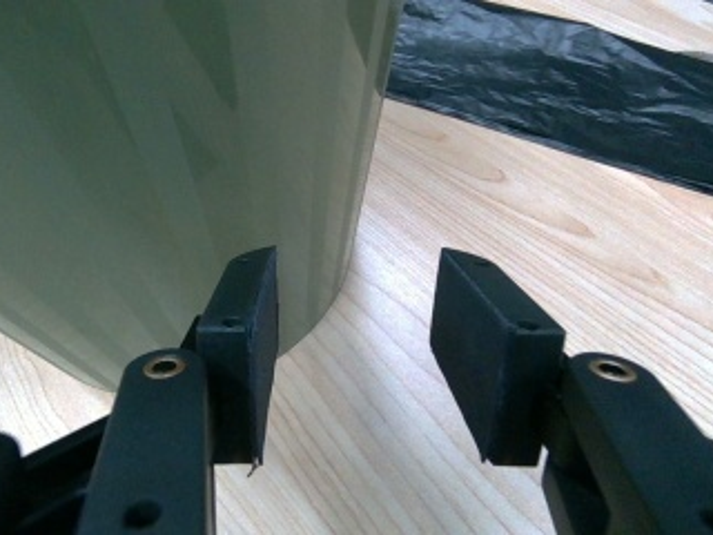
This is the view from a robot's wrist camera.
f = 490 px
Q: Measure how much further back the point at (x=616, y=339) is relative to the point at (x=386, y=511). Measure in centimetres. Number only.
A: 4.3
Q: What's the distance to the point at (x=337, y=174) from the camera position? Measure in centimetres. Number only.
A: 14.1
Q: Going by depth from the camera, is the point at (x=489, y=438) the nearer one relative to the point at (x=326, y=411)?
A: yes
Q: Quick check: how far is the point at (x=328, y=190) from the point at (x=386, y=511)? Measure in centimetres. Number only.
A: 11.1
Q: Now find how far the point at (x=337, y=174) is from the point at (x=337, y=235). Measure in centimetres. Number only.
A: 3.8
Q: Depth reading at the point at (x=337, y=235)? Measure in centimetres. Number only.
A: 17.7
